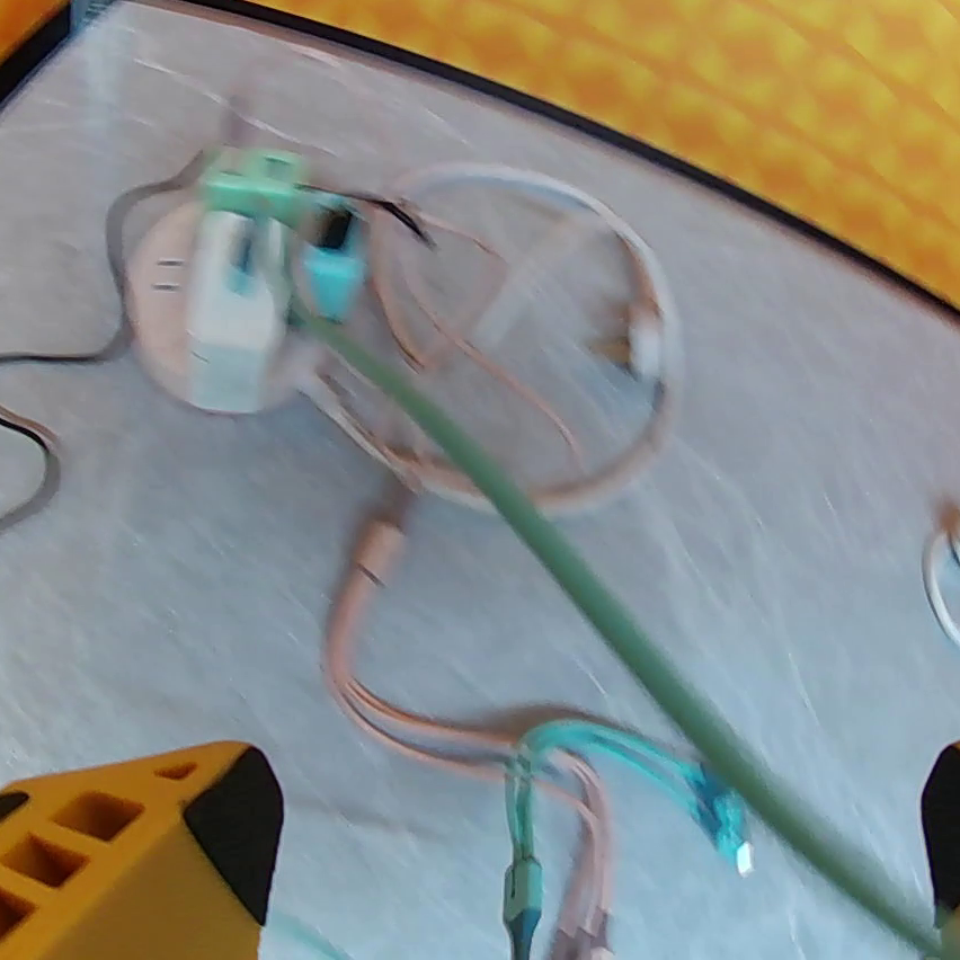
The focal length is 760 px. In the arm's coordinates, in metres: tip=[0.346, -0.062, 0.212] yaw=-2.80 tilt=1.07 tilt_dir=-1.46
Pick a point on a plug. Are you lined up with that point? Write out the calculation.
Plug: at (523, 878)
Spot straight below the gripper: (341, 792)
Offset right in the image ≈ 0.073 m
Offset up in the image ≈ -0.032 m
Image right, in the arm's axes = (cos(yaw), sin(yaw)) = (cos(-2.80), sin(-2.80)) = (-0.942, -0.335)
Image up, in the arm's axes = (-sin(yaw), cos(yaw)) = (0.335, -0.942)
Move = offset right · image right + offset up · image up = 0.073 · (-0.942, -0.335) + (-0.032) · (0.335, -0.942) = (-0.079, 0.006) m
Target = tip + move = (0.346, -0.062) + (-0.079, 0.006) = (0.267, -0.056) m
Length of the move = √((-0.079)² + 0.006²) = 0.079 m
Lined up (within 0.02 m)? 0.079 ≥ 0.02, so no
